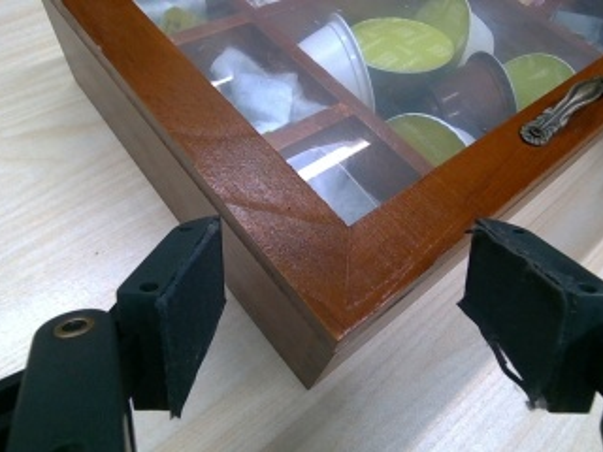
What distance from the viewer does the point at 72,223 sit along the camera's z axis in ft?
0.555

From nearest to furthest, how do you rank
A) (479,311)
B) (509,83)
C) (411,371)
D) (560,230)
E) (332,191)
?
(479,311) < (332,191) < (411,371) < (509,83) < (560,230)

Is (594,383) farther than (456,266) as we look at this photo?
No

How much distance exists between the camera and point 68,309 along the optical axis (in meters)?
0.150

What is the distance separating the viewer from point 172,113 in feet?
0.411

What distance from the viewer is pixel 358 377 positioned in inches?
5.81

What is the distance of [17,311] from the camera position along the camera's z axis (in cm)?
14.8

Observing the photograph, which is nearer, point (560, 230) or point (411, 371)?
point (411, 371)

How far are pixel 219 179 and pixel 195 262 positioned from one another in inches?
1.43

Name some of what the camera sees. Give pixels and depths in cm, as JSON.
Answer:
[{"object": "small brass handle", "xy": [568, 108], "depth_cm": 14.2}]

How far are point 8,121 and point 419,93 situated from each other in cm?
18.8

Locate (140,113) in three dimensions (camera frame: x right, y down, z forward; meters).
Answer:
(-0.053, -0.037, 0.136)

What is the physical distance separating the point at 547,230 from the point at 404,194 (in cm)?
11.8

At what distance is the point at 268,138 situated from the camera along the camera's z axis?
0.136m

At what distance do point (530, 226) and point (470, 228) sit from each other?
103 mm

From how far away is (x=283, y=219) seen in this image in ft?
0.357

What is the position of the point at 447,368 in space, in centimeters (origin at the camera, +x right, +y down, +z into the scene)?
(5.5, 5.4, 15.3)

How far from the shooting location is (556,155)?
13.3 centimetres
